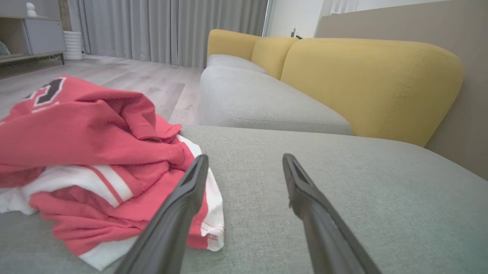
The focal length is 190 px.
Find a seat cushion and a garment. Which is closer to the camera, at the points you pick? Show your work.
Seat cushion: pixel (248, 100), depth ≈ 70.8 cm
Garment: pixel (84, 128), depth ≈ 14.7 cm
Comparison: 14.7 < 70.8
Closer to the camera: garment
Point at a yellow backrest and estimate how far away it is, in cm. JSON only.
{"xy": [387, 82], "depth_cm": 67.8}
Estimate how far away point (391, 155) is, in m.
0.42
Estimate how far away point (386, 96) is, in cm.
68.2
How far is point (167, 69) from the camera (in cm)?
288.8
